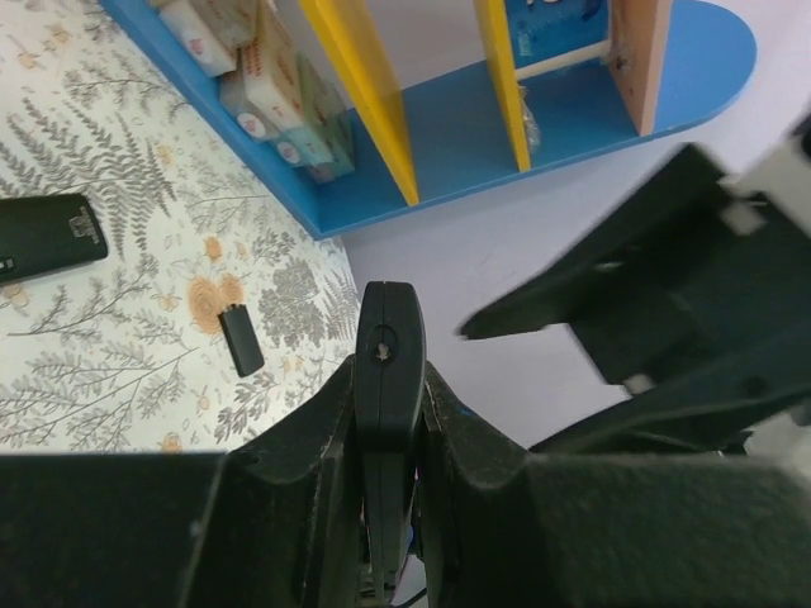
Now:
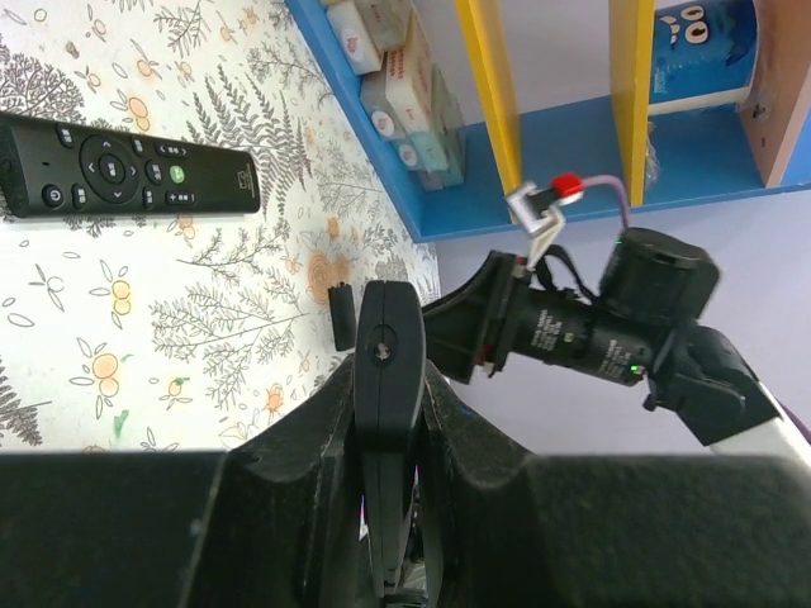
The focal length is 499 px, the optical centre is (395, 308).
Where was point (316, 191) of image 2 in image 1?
[184, 214]
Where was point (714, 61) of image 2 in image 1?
[571, 18]
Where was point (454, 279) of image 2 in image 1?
[367, 267]
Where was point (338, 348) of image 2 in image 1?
[243, 374]
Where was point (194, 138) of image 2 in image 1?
[6, 191]
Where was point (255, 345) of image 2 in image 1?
[135, 400]
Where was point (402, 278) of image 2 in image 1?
[306, 280]
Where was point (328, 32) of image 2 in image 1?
[166, 36]
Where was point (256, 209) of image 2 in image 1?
[105, 254]
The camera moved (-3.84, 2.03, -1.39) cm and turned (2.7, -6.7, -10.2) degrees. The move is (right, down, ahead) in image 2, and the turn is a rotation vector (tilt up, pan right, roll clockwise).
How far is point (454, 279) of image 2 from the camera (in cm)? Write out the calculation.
In image 1: (367, 267)
Lens distortion: small
Corrected for the turn = (367, 267) rotated by (-2.7, 6.7, 10.2) degrees = (431, 291)
Shift in x = 431 - 454 = -23 px
Pixels from centre = 431 - 395 = 36 px
Depth = (focal length * move right - pixels from centre * move ahead) / shift = (499 * (-3.84) - 36 * (-1.39)) / (-23) = (-1916.16 - (-50.04)) / (-23) = -1866.12 / (-23) = 81.1 cm
